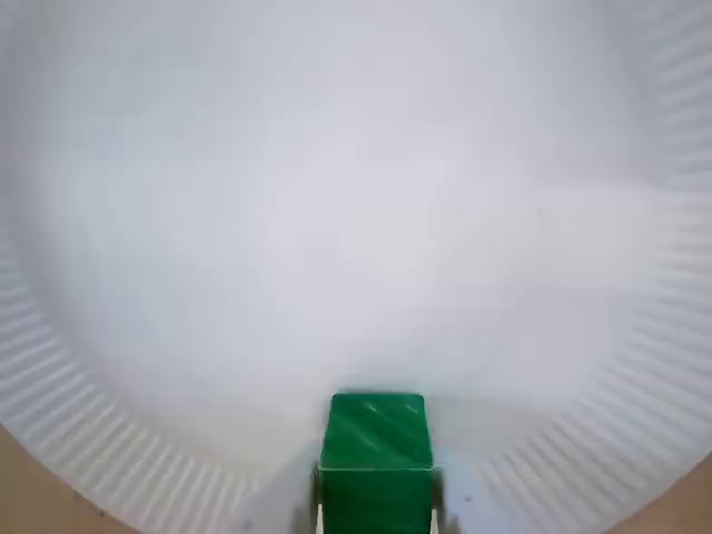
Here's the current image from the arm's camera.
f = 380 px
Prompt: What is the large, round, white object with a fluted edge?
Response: A paper plate

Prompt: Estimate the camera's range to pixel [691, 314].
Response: In camera coordinates, pixel [691, 314] has a depth of 8.6 cm.

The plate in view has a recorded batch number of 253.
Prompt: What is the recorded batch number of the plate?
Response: 253

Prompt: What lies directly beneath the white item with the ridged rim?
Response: A brown surface

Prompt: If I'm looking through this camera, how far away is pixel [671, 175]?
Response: Pixel [671, 175] appears at a camera distance of 7.9 cm.

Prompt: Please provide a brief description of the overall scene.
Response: A white disposable plate with a ridged rim fills most of the view and rests on a brown surface. A glossy green block-shaped object appears at the bottom edge, apparently between the gripper's fingers. The rest of the plate appears empty.

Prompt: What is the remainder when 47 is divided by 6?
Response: The remainder is 5.

